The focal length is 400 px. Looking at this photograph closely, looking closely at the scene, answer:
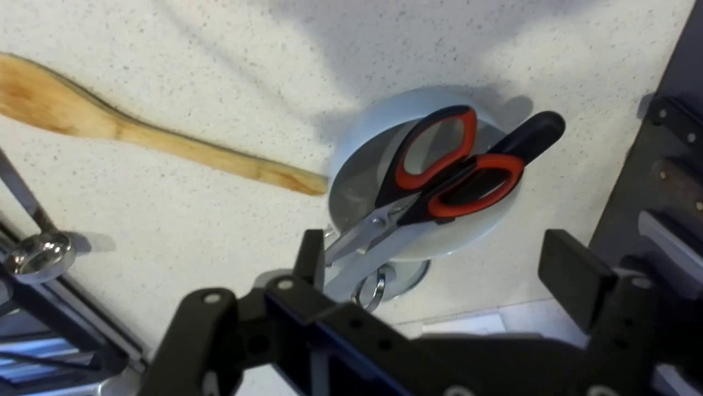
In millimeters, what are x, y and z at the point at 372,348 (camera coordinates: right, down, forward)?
(4, 31, 83)

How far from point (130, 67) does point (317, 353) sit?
0.305 meters

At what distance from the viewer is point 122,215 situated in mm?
420

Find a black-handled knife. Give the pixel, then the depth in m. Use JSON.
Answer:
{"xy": [530, 134], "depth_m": 0.299}

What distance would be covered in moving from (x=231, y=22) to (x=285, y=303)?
258 millimetres

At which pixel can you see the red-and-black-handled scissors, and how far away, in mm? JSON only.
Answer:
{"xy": [378, 221], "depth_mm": 349}

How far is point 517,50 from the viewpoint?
0.339 meters

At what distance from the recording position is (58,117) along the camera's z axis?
321 millimetres

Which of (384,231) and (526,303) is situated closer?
(384,231)

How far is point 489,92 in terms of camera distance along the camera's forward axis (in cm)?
36.5

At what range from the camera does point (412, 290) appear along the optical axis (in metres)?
0.585

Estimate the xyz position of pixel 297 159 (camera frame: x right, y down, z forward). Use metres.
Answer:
(-0.055, -0.039, 0.394)

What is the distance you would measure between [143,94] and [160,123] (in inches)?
1.13

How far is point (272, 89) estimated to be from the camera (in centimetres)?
33.9

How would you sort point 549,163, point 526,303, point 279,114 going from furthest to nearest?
point 526,303 → point 549,163 → point 279,114

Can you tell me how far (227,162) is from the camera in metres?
0.376

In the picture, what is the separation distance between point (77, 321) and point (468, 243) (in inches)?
19.10

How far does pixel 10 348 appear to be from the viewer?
518mm

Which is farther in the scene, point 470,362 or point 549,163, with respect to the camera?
point 549,163
